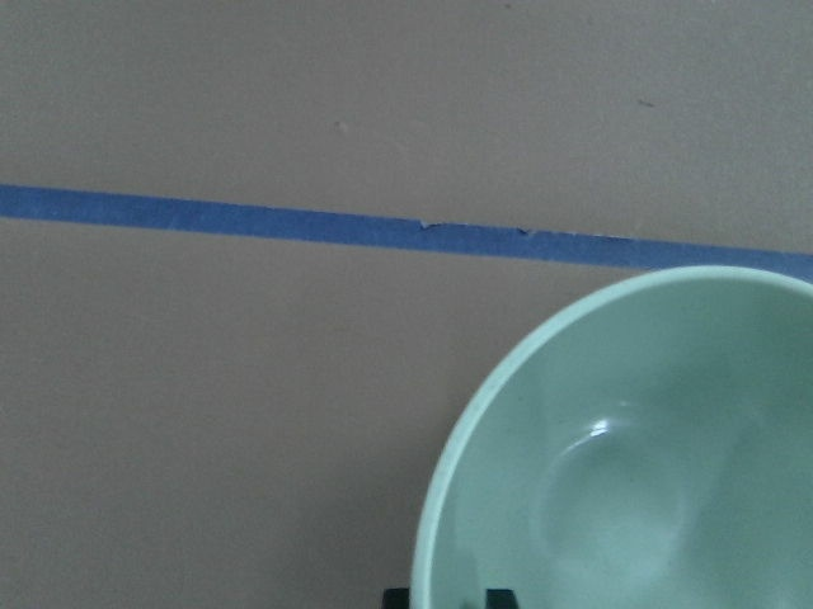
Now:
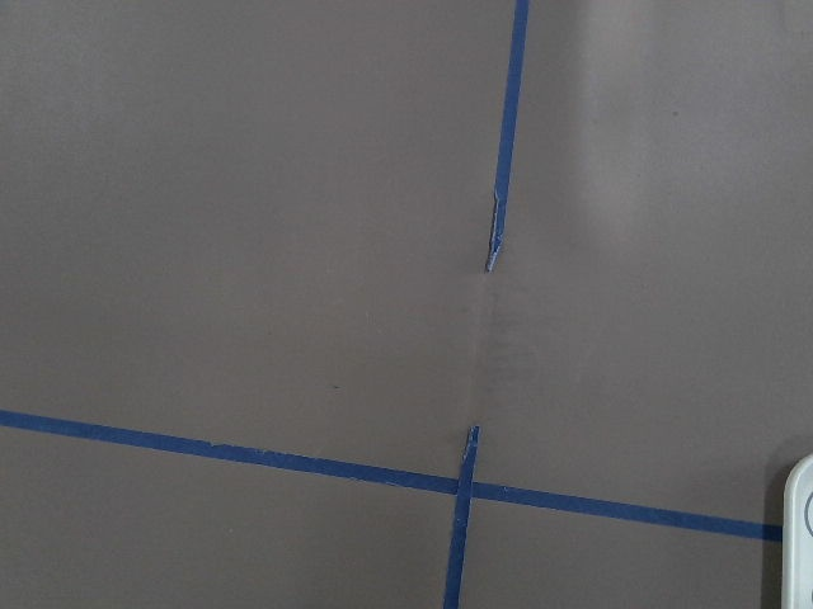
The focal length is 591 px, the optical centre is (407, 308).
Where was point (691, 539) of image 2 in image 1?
out of view
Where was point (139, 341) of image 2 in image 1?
[232, 27]
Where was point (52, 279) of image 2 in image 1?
out of view
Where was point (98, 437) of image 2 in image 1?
[169, 225]
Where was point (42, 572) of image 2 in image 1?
[76, 529]
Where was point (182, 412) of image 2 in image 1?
[348, 165]
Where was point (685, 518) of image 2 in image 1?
out of view
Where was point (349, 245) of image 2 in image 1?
out of view
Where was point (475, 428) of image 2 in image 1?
out of view
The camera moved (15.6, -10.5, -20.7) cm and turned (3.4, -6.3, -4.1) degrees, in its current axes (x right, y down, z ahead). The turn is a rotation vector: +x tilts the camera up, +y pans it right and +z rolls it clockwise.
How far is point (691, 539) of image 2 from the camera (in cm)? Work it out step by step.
In image 1: out of view, so can't triangulate
Estimated depth ≈ 38.1 cm
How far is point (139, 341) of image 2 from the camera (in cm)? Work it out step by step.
In image 1: (232, 27)
Lens distortion: small
Without the rotation = (232, 27) rotated by (-3.4, 6.3, 4.1) degrees = (322, 66)
Disparity in y = 66 − 341 = -275 px
Pixels from centre = 66 − 308 = -242 px
Depth = (focal length × move down − pixels from centre × move ahead) ÷ disparity = (591 × (-10.5) − (-242) × (-20.7)) ÷ (-275) = (-6205.5 − 5009.4) ÷ (-275) = -11214.9 ÷ (-275) = 40.8 cm
